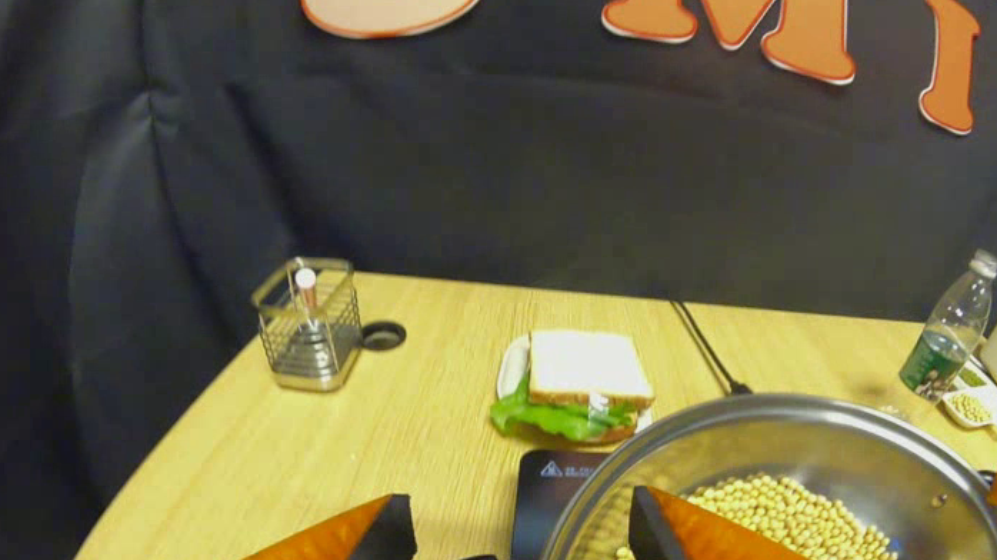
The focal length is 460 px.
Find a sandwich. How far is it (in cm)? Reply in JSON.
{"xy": [583, 393], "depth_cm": 35.0}
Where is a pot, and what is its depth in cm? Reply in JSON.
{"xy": [824, 443], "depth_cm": 21.1}
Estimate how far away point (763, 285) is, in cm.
60.3
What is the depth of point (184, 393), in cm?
55.3
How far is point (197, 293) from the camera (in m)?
0.576
